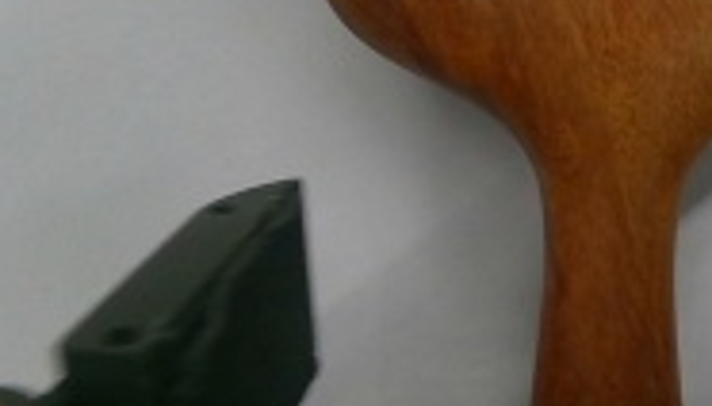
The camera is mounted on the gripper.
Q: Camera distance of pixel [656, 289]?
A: 3.9 inches or so.
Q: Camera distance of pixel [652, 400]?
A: 4.1 inches or so.
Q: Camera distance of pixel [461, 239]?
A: 5.4 inches or so.
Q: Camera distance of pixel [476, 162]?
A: 5.5 inches or so.
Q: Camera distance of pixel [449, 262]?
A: 5.5 inches or so.
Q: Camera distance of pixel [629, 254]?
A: 3.9 inches or so.
